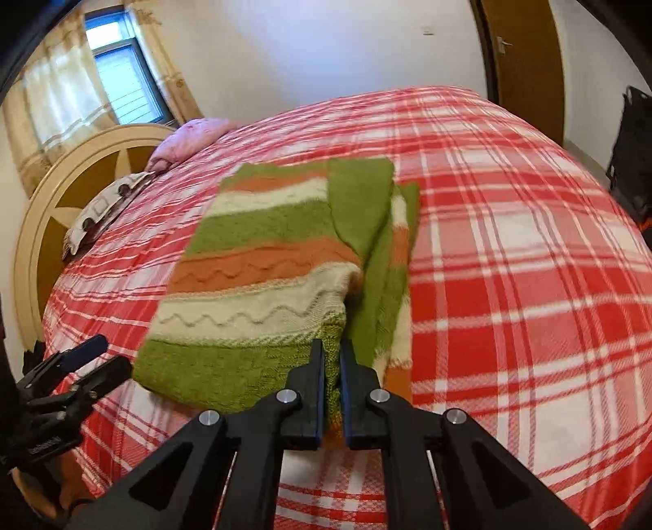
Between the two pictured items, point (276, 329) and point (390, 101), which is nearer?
point (276, 329)

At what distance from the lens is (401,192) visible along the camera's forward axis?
22.0cm

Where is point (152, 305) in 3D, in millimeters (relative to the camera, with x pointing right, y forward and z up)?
(-216, 252, -30)

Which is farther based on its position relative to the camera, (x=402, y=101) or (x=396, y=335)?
(x=402, y=101)

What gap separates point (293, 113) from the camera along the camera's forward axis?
98.1 centimetres

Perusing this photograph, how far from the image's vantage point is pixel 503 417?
3.74 inches

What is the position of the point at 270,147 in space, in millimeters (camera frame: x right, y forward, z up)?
(-144, 547, 330)

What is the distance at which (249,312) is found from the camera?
0.483 feet

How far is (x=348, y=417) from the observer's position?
7.1 cm

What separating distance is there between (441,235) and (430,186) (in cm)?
8.8

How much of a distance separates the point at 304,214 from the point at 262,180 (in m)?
0.096

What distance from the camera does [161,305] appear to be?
0.174 m

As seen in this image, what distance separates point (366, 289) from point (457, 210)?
13.9cm

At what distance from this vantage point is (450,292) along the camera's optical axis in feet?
0.520

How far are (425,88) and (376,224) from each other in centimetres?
102.8

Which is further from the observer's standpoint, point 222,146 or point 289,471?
point 222,146

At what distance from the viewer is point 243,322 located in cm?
14.5

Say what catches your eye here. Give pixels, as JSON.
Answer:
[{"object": "round headboard", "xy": [61, 204]}]
